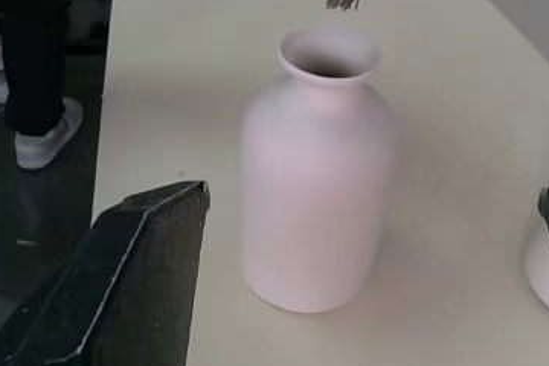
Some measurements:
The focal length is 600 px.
object length the tall vase near [319, 131] = 144 mm
grip width for the tall vase near [319, 131] = 71 mm
